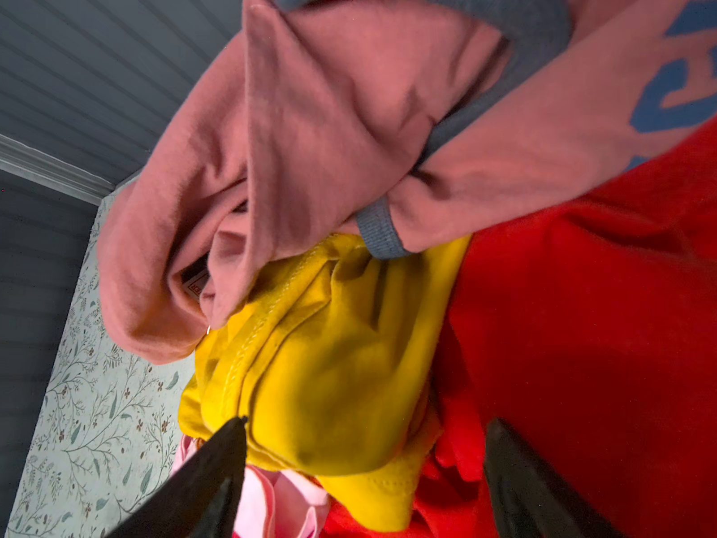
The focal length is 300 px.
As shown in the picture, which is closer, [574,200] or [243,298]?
[574,200]

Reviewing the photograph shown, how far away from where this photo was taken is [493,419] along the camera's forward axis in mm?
92

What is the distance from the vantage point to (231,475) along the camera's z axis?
0.269 ft

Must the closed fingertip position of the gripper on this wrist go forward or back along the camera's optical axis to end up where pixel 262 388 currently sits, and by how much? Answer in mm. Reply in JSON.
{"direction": "forward", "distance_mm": 20}

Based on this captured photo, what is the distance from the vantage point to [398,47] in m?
0.099

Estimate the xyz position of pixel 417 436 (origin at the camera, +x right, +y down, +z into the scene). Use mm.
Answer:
(23, 61, 119)

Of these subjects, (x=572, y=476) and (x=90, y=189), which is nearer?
(x=572, y=476)

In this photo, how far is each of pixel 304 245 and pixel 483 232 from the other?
6.9cm

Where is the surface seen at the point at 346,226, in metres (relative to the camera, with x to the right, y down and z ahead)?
(-0.005, -0.016, 0.124)

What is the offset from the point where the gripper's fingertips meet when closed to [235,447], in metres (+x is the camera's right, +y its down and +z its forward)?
(-0.035, -0.003, -0.012)

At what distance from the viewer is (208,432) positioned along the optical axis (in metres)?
0.147

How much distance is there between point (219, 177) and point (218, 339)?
0.069 metres

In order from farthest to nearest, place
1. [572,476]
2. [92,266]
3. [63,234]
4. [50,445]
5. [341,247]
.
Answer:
[63,234], [92,266], [50,445], [341,247], [572,476]

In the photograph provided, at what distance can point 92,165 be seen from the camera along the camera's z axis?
69.7cm

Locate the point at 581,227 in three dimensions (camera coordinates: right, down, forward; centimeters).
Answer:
(7.8, -1.4, 10.2)

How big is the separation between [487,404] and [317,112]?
109mm

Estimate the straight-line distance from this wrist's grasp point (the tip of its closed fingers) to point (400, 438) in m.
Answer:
0.019

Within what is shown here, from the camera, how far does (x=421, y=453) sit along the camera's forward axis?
0.120 meters

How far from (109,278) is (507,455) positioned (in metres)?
0.171

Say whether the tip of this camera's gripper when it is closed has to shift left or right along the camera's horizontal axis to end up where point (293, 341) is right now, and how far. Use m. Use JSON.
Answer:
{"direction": "left", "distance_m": 0.026}

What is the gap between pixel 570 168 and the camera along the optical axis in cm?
9.4

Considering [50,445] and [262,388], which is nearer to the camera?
[262,388]

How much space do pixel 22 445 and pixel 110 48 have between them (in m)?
0.683

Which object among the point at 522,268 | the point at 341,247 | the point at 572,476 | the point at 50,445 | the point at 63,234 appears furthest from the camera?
the point at 63,234

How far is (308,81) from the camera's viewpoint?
0.100 meters

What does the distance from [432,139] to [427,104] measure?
0.49 inches

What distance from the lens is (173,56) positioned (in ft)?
1.531
